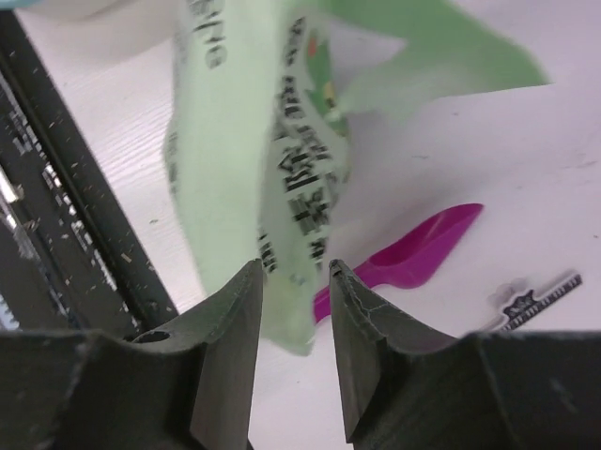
**Range to the point at (171, 61)?
A) 378 mm B) 636 mm**
A) 378 mm

**What's the camera depth reading for the point at (222, 37)?
A) 134 mm B) 51 mm C) 83 mm**
A) 134 mm

**In terms of distance to the camera, which is greater: the point at (264, 46) or the point at (465, 324)?
A) the point at (465, 324) B) the point at (264, 46)**
A) the point at (465, 324)

**Which one is deeper in the image, the point at (558, 413) or the point at (157, 303)?
A) the point at (157, 303) B) the point at (558, 413)**
A) the point at (157, 303)

